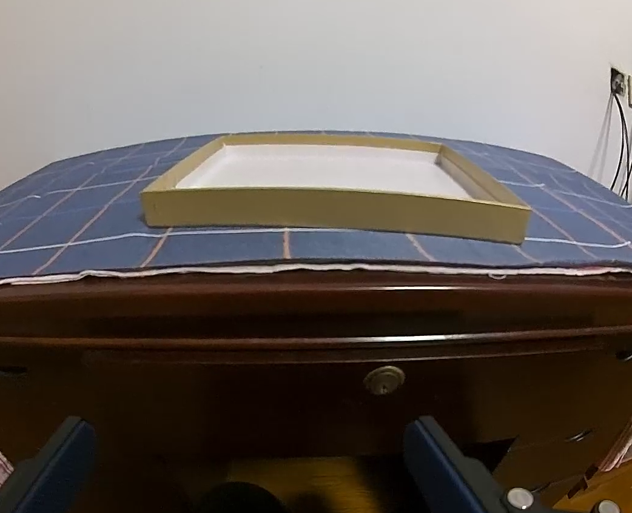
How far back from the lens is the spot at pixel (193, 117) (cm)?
70.9 cm
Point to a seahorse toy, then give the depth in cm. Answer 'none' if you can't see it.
none
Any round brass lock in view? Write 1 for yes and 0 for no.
1
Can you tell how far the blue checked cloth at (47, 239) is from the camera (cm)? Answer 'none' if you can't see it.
28.3 cm
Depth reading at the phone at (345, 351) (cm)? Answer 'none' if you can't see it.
none
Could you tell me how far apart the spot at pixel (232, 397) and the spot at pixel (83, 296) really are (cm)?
13.0 cm
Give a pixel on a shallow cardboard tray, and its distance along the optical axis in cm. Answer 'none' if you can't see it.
(332, 212), 27.8 cm
